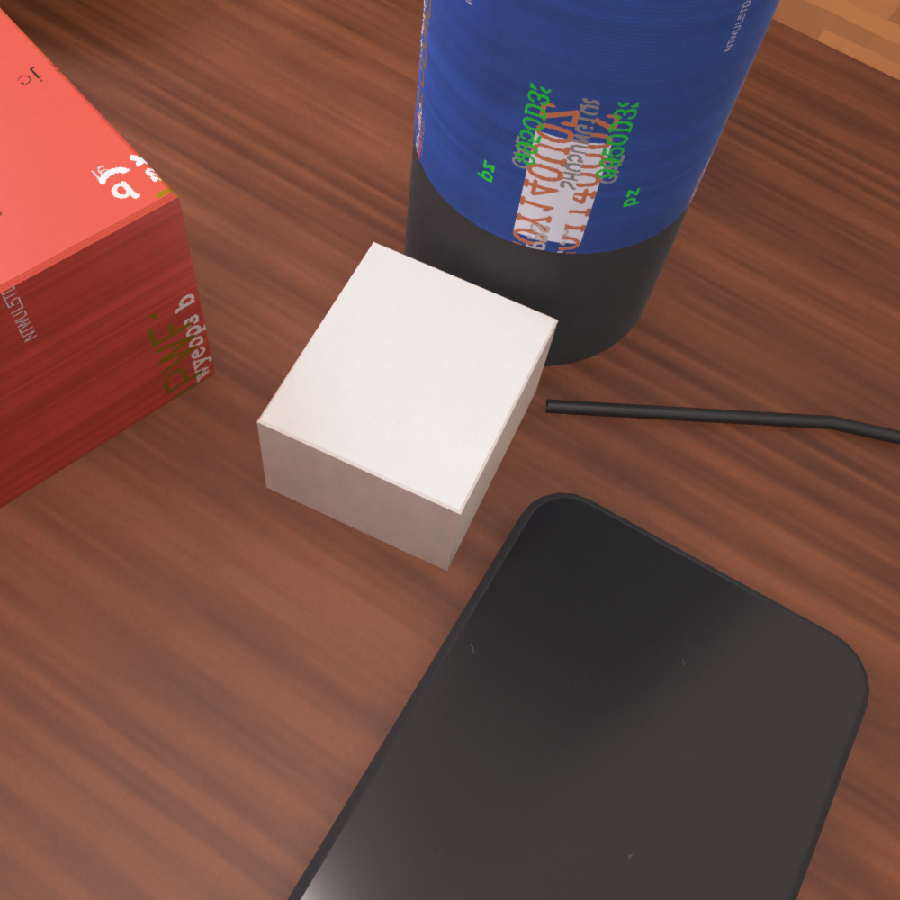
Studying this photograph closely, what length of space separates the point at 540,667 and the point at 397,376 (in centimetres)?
6.1

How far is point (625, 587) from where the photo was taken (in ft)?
0.65

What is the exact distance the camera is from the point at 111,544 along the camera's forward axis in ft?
0.66

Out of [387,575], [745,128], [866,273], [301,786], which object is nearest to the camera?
[301,786]

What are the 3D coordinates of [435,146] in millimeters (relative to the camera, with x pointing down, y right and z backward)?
(-58, -3, -193)

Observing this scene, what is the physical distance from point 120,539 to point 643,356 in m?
0.12

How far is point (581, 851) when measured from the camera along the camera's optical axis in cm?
17.5

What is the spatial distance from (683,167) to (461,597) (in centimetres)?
9.2

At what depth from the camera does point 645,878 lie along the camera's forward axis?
0.17 meters

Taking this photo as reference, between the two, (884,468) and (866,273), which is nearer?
(884,468)

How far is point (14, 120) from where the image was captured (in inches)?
6.96

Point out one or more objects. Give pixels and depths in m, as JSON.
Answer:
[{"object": "block", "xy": [404, 403], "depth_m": 0.191}]

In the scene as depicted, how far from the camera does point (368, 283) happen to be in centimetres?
20.3

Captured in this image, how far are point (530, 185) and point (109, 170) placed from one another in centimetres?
7.3

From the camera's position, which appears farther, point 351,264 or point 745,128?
point 745,128

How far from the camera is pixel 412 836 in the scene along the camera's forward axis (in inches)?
6.84

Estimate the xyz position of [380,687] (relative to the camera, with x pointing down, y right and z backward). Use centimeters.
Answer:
(4.5, -1.3, -19.4)

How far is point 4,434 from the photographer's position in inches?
7.35
